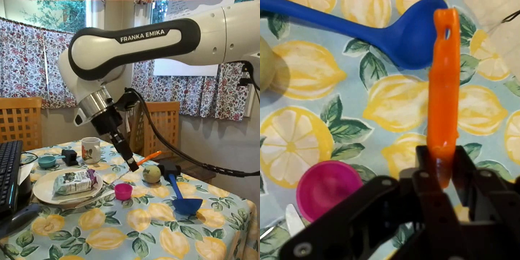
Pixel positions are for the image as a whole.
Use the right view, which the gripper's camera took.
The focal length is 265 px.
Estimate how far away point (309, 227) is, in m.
0.093
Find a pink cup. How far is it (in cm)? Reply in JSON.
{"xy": [329, 187], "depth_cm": 25.0}
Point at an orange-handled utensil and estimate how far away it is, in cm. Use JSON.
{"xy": [443, 93], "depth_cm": 14.9}
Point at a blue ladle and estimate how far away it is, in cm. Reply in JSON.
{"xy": [410, 42], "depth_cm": 31.1}
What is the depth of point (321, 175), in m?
0.246
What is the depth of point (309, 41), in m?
0.293
